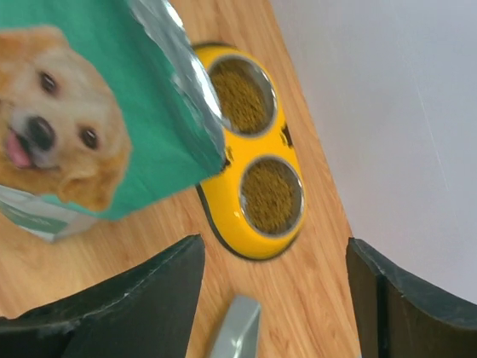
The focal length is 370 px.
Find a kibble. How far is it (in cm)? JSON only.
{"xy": [267, 187], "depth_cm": 63.1}
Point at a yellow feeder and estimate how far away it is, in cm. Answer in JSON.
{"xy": [262, 147], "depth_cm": 60.5}
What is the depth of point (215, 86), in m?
0.593
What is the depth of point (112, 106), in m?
0.206
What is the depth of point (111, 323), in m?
0.075
